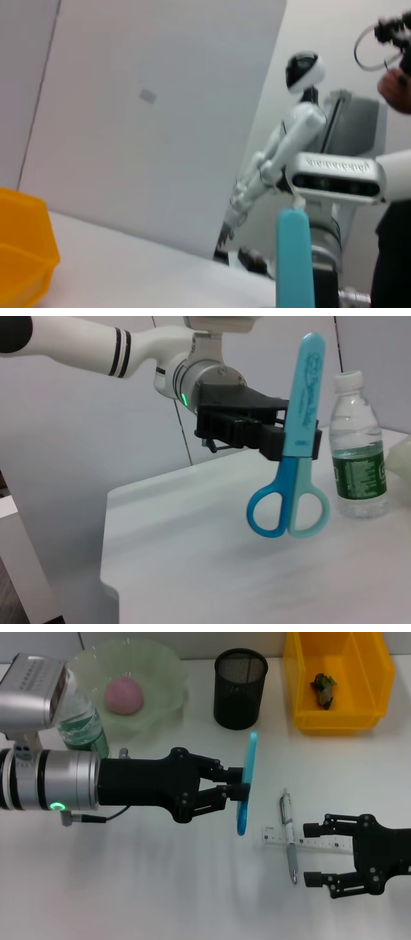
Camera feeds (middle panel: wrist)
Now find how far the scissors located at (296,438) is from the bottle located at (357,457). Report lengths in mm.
187 mm
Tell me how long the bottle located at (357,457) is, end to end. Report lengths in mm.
179 mm
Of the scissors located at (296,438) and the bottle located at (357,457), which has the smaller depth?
the scissors
